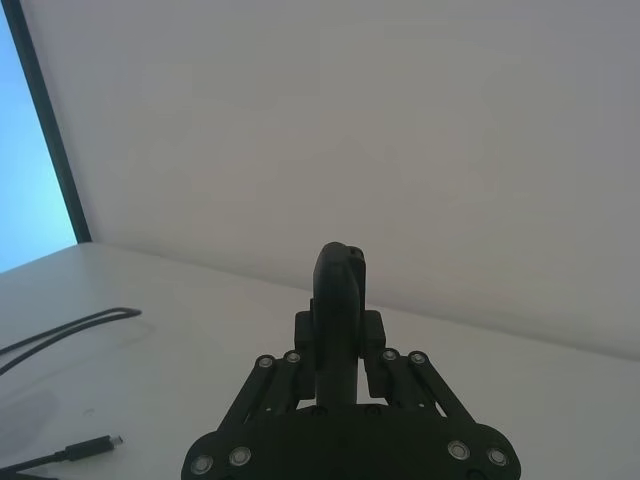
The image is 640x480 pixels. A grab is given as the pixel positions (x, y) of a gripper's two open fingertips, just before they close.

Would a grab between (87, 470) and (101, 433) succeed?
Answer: Yes

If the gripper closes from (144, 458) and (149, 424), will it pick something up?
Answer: No

